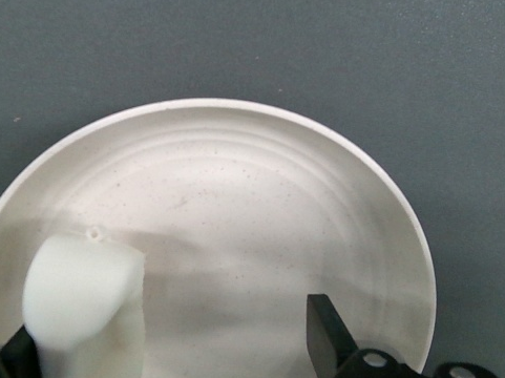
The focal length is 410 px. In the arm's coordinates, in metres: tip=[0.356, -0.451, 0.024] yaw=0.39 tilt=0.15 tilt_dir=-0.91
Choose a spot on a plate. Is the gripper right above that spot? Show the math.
Plate: pixel (255, 210)
Spot straight below the gripper: (190, 286)
Offset right in the picture ≈ 0.030 m
Offset up in the picture ≈ 0.037 m
Picture right, in the arm's axes = (cos(yaw), sin(yaw)) = (cos(0.39), sin(0.39)) = (0.925, 0.380)
Picture up, in the arm's axes = (-sin(yaw), cos(yaw)) = (-0.380, 0.925)
Move = offset right · picture right + offset up · picture up = 0.030 · (0.925, 0.380) + 0.037 · (-0.380, 0.925) = (0.014, 0.046) m
Target = tip + move = (0.356, -0.451) + (0.014, 0.046) = (0.370, -0.405) m
Distance to move = √(0.014² + 0.046²) = 0.048 m
Lined up (within 0.02 m)? 0.048 ≥ 0.02, so no
